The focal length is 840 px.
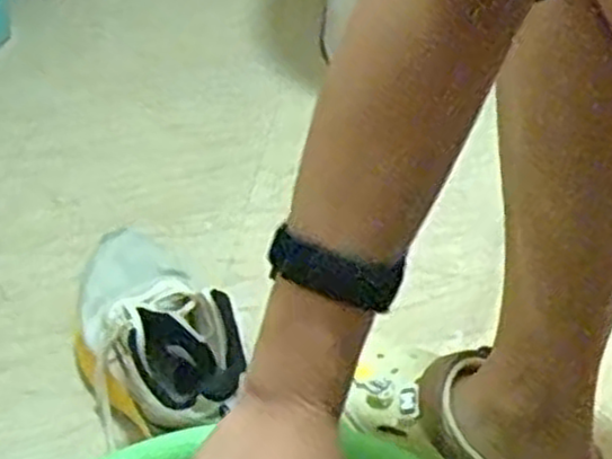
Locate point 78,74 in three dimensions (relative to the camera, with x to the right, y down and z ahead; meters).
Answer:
(-0.359, -0.244, 1.336)

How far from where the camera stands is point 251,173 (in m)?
0.93

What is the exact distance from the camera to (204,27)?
5.000ft

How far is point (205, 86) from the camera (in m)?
1.52

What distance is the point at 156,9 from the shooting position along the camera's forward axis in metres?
1.44

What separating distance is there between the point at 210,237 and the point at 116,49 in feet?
2.14

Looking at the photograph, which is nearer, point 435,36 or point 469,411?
point 435,36

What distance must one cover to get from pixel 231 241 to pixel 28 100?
0.59 meters

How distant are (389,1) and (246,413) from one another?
20.2 cm

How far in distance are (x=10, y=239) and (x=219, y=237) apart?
215 millimetres

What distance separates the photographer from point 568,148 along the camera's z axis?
1.612 ft

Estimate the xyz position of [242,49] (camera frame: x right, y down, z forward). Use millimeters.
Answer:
(-118, -340, 1582)

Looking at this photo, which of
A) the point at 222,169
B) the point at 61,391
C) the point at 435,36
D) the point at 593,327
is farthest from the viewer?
the point at 222,169

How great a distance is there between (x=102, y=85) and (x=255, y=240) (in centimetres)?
63.4

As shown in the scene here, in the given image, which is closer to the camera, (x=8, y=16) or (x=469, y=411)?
(x=469, y=411)

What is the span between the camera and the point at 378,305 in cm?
40.7

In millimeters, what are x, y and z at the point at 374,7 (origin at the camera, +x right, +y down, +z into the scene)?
(30, -96, 361)

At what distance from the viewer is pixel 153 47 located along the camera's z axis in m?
1.45

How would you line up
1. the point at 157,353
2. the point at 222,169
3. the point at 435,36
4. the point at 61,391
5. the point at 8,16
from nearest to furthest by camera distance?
the point at 435,36 → the point at 157,353 → the point at 61,391 → the point at 222,169 → the point at 8,16

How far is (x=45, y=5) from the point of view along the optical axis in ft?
4.16

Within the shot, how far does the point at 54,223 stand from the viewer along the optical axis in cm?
89.6

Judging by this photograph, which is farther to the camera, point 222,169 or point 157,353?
point 222,169
